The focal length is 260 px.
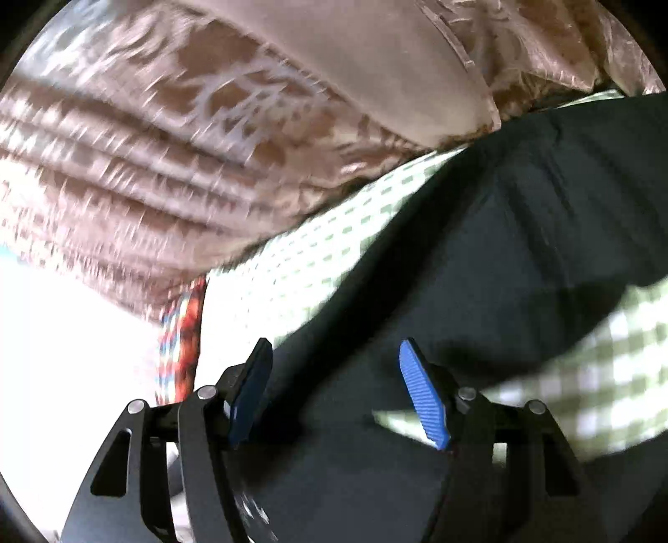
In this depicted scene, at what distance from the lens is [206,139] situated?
0.207 metres

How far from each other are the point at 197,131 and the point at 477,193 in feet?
0.848

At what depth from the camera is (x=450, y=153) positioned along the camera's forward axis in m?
0.221

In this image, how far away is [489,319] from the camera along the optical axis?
141 millimetres

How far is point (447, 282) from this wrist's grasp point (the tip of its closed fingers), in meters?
0.094

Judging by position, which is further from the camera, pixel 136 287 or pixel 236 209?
pixel 136 287

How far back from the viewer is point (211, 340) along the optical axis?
525mm

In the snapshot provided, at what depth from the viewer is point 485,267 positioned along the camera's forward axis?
0.151m

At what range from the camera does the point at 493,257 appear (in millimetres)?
149

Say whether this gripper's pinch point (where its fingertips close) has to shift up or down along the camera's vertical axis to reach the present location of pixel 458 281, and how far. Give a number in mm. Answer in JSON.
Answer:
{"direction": "up", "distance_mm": 36}

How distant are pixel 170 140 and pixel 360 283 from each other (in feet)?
0.789

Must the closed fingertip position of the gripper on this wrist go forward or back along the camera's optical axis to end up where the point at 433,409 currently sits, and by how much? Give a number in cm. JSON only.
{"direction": "back", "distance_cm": 5.7}

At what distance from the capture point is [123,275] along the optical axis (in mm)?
584

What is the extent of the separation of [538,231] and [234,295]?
0.501 m

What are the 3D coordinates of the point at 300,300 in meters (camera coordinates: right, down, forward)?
(-0.041, 0.026, 0.319)

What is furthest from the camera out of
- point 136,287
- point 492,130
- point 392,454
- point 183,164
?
point 136,287

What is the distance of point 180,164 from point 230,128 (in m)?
0.079

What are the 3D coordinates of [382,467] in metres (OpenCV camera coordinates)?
(0.039, 0.146, 0.158)

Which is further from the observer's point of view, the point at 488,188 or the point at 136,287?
the point at 136,287

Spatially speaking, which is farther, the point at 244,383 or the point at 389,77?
the point at 389,77

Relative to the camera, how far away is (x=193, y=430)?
56 millimetres

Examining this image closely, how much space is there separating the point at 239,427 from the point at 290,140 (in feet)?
0.837

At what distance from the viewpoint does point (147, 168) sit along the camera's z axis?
23.5 centimetres

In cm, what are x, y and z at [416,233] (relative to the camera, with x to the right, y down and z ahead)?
(6.4, -3.6, 18.6)

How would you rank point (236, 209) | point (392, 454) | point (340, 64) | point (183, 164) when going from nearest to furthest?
point (340, 64) < point (392, 454) < point (183, 164) < point (236, 209)

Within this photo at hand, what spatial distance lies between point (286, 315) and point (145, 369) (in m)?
1.649

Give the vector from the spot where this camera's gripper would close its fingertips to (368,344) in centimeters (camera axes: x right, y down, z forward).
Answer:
(2.7, 1.5, 6.8)
